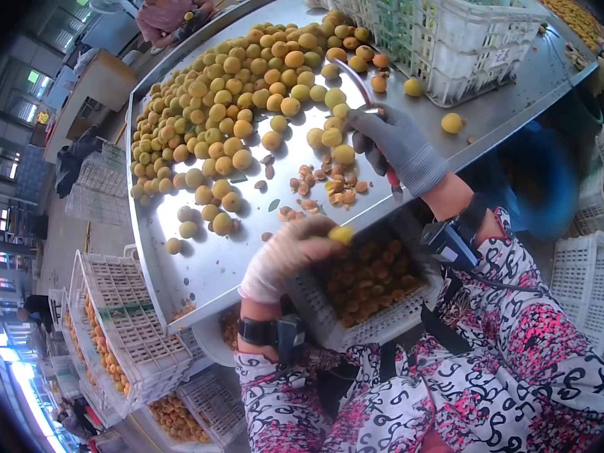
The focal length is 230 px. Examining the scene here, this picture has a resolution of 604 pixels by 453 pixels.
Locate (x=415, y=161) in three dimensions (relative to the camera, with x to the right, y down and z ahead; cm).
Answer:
(11.0, -6.4, 20.1)

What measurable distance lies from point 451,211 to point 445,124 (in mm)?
261

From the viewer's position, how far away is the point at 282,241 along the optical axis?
0.953 ft

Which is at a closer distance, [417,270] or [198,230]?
[198,230]

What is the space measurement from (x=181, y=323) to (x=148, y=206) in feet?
1.175

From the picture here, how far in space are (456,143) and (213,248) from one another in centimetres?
57.2

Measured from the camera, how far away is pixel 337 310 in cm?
73.2

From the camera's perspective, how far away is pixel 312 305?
0.589 m

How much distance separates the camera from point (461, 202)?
0.654ft

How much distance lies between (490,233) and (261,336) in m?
0.317

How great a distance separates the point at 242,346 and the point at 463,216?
327mm

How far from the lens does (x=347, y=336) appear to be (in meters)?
0.622

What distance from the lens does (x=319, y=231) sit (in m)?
0.306

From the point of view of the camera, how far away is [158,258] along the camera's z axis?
541 mm

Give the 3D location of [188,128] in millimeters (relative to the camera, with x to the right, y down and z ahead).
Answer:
(-309, -263, 527)

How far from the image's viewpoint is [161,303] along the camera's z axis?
1.557 feet

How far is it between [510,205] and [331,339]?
0.554 metres

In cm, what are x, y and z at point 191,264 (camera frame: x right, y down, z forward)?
(-26.6, 9.1, 50.7)

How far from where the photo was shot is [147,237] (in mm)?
548
